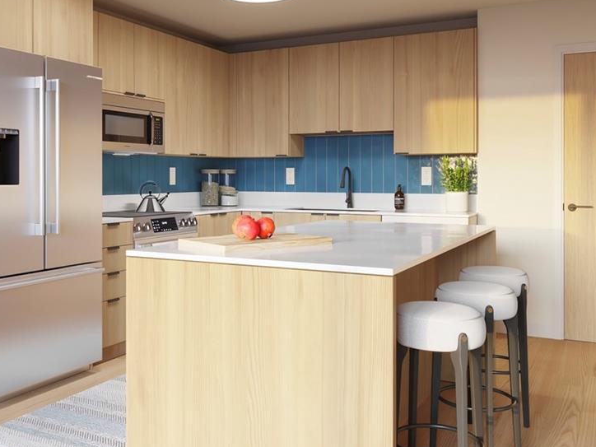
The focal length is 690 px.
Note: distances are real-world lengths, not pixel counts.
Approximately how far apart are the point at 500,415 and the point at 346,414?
5.23 ft

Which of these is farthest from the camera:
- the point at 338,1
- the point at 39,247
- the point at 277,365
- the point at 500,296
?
the point at 338,1

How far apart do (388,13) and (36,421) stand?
12.2ft

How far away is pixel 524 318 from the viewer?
9.89ft

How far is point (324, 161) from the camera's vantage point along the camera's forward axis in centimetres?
614

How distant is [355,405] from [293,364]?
0.22m

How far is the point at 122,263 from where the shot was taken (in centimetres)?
433

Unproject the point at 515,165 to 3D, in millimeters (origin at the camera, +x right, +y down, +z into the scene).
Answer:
(1540, -412, 5083)

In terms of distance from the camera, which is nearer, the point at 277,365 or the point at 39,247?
the point at 277,365

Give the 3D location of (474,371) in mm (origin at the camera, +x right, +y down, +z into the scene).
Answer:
(568, 481, 2307)

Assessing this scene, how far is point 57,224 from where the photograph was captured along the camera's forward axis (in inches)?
140

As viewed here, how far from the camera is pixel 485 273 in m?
3.30

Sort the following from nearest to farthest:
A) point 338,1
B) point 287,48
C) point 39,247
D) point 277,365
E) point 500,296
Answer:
point 277,365, point 500,296, point 39,247, point 338,1, point 287,48

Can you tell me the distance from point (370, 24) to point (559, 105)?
1564 mm

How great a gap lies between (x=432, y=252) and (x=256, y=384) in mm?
769

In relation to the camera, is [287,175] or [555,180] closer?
[555,180]

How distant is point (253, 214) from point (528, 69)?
2.30 meters

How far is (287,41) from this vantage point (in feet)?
19.7

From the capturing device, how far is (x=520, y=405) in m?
2.86

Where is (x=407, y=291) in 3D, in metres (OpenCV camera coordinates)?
(0.51, 0.32, 3.35)

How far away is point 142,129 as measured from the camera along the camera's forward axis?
4.83 metres

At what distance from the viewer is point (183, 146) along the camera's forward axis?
5416 mm

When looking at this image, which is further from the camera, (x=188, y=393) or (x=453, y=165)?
(x=453, y=165)
